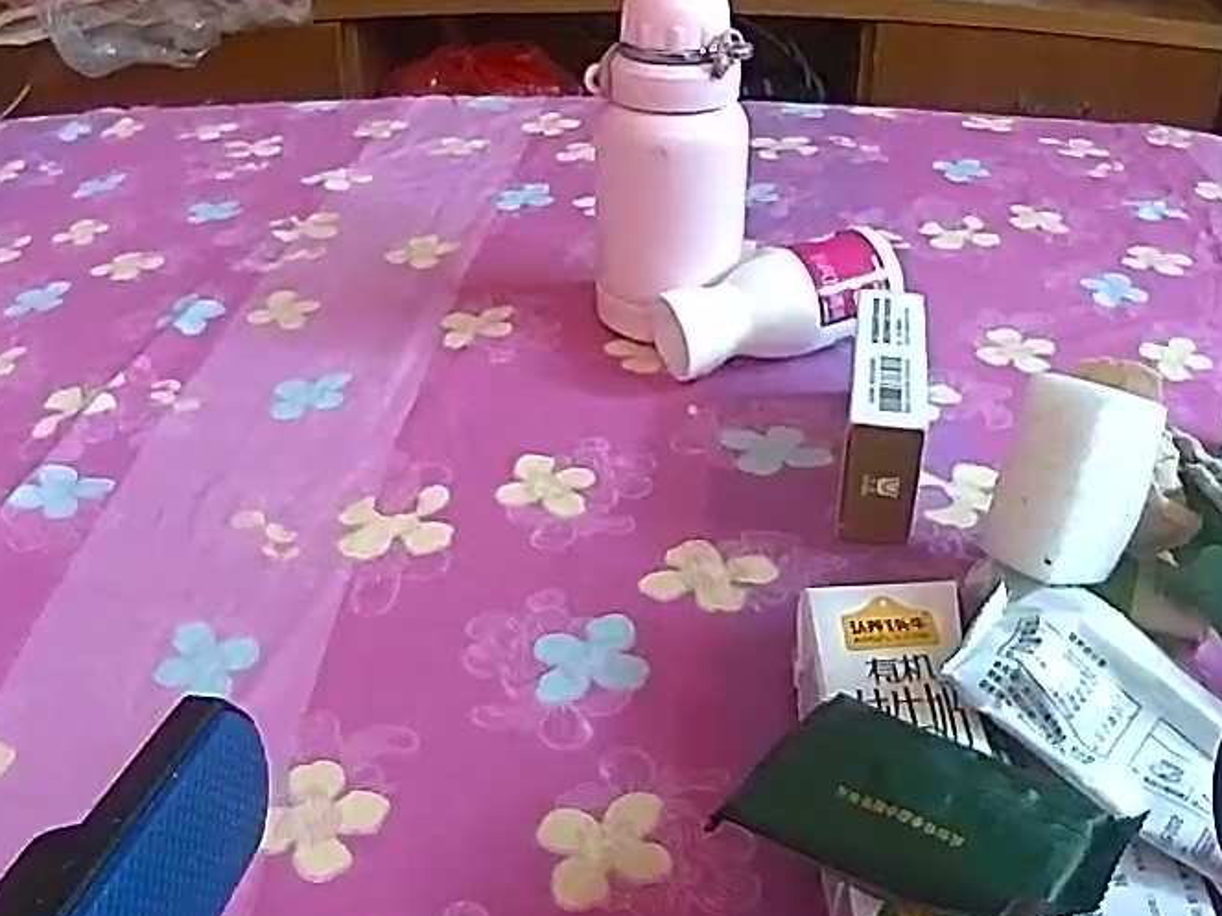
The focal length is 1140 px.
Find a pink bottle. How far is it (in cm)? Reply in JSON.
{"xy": [668, 146], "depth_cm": 46.8}
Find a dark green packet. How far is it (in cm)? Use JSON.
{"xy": [883, 802], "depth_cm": 23.3}
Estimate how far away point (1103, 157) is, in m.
0.775
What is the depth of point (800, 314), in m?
0.486
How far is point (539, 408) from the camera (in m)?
0.469
